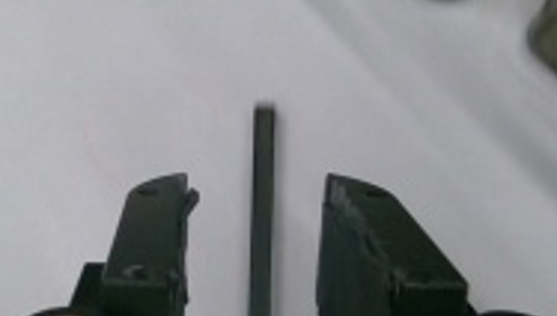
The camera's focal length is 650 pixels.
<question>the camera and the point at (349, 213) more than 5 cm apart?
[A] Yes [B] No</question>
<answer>A</answer>
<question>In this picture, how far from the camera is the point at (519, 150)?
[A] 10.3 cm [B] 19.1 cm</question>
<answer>B</answer>
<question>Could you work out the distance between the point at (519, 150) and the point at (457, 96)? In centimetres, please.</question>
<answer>2.3 cm.</answer>
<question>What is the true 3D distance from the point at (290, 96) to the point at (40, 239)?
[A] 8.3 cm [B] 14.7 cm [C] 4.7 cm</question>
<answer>A</answer>
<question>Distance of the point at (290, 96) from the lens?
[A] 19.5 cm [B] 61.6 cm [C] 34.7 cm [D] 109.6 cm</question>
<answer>A</answer>
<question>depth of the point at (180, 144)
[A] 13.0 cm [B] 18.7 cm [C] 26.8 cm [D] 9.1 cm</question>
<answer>B</answer>
